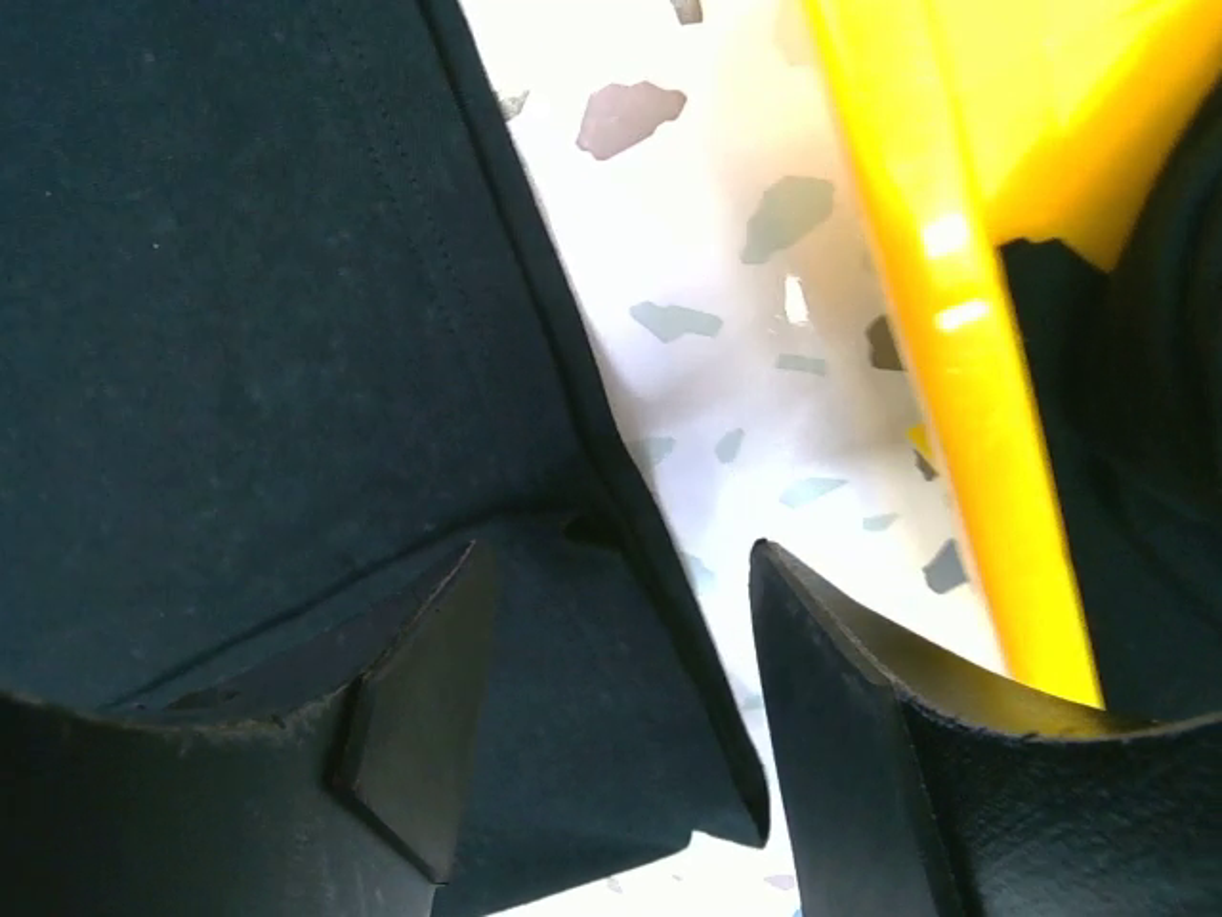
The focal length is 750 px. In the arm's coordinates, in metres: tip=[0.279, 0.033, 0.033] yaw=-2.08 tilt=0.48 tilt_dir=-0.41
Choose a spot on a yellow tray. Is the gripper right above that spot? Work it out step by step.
Yellow tray: pixel (1020, 119)
Going straight down, the gripper lands at: (626, 507)
Error right in the picture ≈ 0.071 m
Error up in the picture ≈ 0.081 m
Picture right, in the arm's axes = (cos(yaw), sin(yaw)) = (cos(-2.08), sin(-2.08)) = (-0.487, -0.873)
Picture up, in the arm's axes = (-sin(yaw), cos(yaw)) = (0.873, -0.487)
Move = error right · picture right + error up · picture up = 0.071 · (-0.487, -0.873) + 0.081 · (0.873, -0.487) = (0.036, -0.101) m
New position = tip + move = (0.279, 0.033) + (0.036, -0.101) = (0.315, -0.068) m
Distance to move = √(0.036² + (-0.101)²) = 0.107 m
Lined up (within 0.02 m)? 0.107 ≥ 0.02, so no
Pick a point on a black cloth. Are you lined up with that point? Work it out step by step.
Black cloth: pixel (298, 371)
Going straight down, the gripper lands at: (626, 507)
Error right in the picture ≈ -0.070 m
Error up in the picture ≈ 0.032 m
Picture right, in the arm's axes = (cos(yaw), sin(yaw)) = (cos(-2.08), sin(-2.08)) = (-0.487, -0.873)
Picture up, in the arm's axes = (-sin(yaw), cos(yaw)) = (0.873, -0.487)
Move = error right · picture right + error up · picture up = -0.070 · (-0.487, -0.873) + 0.032 · (0.873, -0.487) = (0.062, 0.046) m
New position = tip + move = (0.279, 0.033) + (0.062, 0.046) = (0.341, 0.079) m
Distance to move = √(0.062² + 0.046²) = 0.077 m
Lined up (within 0.02 m)? 0.077 ≥ 0.02, so no
